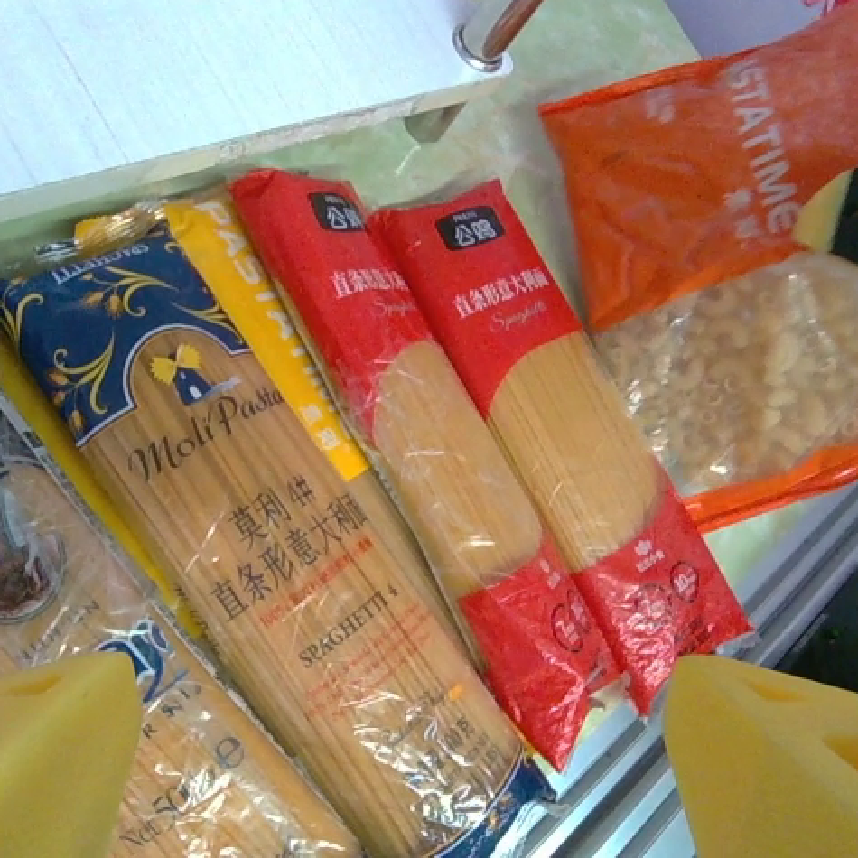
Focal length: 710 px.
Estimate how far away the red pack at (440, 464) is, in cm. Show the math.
Physical span ≈ 27.4 cm
Endpoints: (284, 172), (581, 726)
Span in pixels = √((581 − 284)² + (726 − 172)²) = 629 px
Distance = focal length × physical span / span in pixels = 710 × 27.4 / 629 = 30.9 cm
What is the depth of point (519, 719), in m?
0.291
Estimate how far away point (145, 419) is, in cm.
25.8
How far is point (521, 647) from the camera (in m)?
0.292
